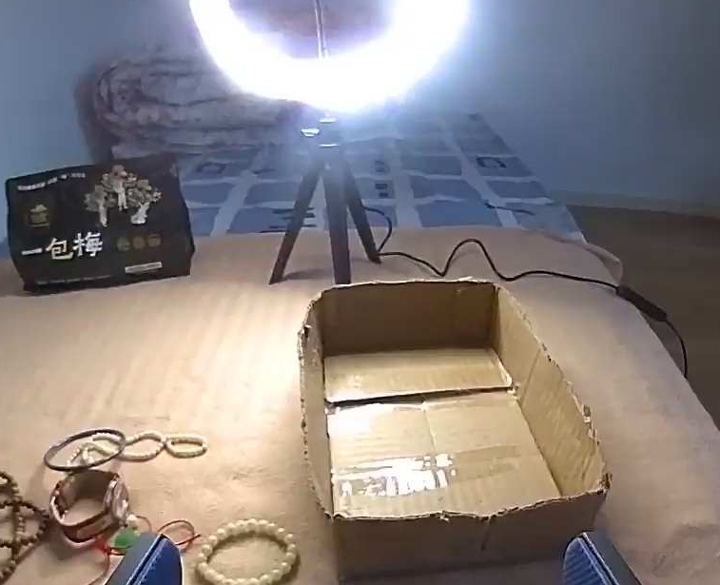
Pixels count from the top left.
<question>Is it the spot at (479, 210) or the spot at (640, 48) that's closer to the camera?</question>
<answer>That's the spot at (479, 210).</answer>
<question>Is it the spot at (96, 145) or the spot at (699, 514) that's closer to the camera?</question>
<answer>That's the spot at (699, 514).</answer>
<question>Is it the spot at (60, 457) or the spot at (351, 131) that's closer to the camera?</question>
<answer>That's the spot at (60, 457).</answer>
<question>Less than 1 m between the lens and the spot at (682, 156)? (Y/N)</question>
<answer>N</answer>
